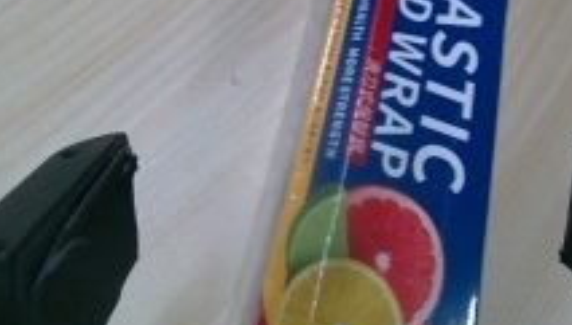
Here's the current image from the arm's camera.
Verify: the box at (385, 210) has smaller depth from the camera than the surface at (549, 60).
Yes

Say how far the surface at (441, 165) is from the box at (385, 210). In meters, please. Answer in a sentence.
The distance of the surface at (441, 165) from the box at (385, 210) is about 0.020 meters.

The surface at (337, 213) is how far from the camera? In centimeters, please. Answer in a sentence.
The distance from the camera to the surface at (337, 213) is 13.3 centimeters.

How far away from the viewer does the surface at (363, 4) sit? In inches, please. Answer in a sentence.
The z-distance from the camera to the surface at (363, 4) is 6.0 inches.

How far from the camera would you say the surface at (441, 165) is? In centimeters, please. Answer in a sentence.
In this image, the depth of the surface at (441, 165) is roughly 14.2 centimeters.

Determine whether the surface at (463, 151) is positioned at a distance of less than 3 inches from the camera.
No

